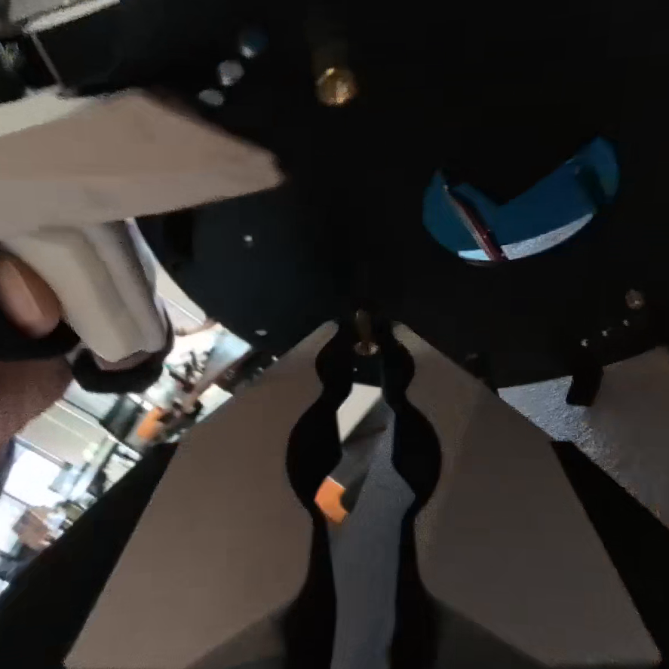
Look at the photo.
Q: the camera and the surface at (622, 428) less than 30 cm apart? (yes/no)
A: Yes
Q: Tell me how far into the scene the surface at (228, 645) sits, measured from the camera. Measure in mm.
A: 65 mm
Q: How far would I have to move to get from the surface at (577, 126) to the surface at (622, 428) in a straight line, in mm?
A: 89 mm
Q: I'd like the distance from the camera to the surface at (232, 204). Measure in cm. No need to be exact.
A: 13 cm
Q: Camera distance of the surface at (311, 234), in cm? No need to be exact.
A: 14 cm
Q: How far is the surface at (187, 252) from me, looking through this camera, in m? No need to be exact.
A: 0.14 m
